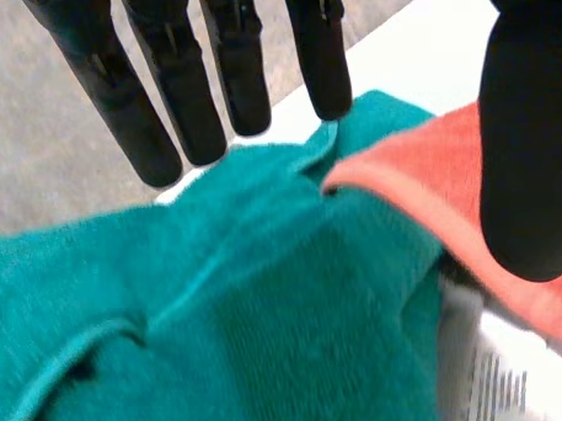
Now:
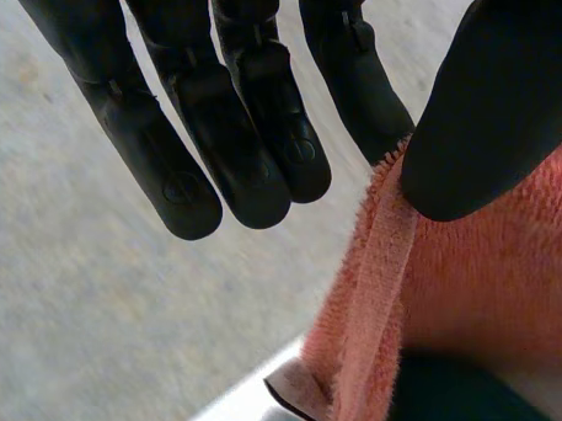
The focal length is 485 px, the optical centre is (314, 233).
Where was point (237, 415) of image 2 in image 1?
hidden
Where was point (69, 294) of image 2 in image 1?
[28, 72]
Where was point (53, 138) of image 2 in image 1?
out of view
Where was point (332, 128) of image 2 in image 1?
out of view
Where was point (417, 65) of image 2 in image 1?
out of view
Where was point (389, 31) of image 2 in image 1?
out of view
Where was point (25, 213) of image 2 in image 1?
out of view
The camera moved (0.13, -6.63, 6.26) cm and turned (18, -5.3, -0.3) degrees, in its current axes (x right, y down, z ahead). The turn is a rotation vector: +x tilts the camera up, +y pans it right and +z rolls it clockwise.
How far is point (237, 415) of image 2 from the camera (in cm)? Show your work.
Same point in image 1: hidden, so can't triangulate
Estimated depth ≈ 51.4 cm
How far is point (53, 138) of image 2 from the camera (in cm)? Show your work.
Same point in image 1: out of view, so can't triangulate
Estimated depth ≈ 49.5 cm
